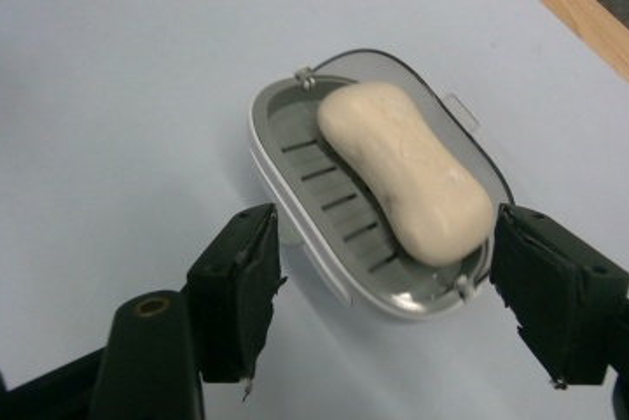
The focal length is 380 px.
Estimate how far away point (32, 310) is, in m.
0.187
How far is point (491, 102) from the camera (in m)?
0.234
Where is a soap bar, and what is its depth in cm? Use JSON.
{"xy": [430, 195], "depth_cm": 15.7}
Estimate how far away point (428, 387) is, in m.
0.184
